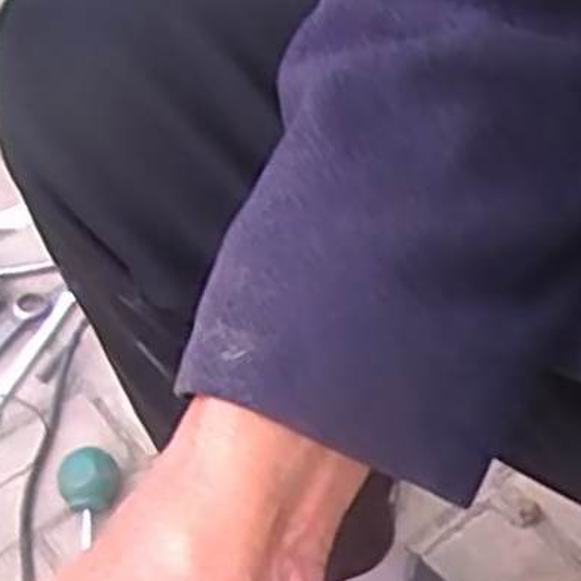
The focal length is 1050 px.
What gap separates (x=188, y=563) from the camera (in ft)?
0.82

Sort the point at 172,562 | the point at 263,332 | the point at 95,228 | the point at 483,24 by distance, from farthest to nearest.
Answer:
1. the point at 95,228
2. the point at 483,24
3. the point at 263,332
4. the point at 172,562

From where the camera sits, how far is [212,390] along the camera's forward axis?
0.28 m

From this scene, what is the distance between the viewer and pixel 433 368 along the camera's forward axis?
29.7 cm

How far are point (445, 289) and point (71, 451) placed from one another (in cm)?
61.6

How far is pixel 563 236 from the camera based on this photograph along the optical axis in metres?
0.33

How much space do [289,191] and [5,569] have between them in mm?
583

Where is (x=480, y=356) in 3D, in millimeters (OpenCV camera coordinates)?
(56, 19, 305)

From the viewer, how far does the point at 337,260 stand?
0.929ft

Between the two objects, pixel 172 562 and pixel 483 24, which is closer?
pixel 172 562

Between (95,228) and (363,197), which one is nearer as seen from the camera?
(363,197)

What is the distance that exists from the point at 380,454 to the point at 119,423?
618 millimetres

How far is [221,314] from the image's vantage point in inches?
11.18

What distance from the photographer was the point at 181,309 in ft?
1.33

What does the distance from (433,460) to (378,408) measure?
27 mm

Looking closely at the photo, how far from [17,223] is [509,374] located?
2.620ft

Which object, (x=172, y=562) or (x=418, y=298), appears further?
(x=418, y=298)

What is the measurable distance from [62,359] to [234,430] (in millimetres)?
679

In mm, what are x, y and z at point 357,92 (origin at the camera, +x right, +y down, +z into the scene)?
(20, -57, 307)

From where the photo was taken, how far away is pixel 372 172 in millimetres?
295

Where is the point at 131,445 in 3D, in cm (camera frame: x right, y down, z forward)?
(-12.9, 12.6, 85.3)

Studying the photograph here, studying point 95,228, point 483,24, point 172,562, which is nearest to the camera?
point 172,562

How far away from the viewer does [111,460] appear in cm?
81.5
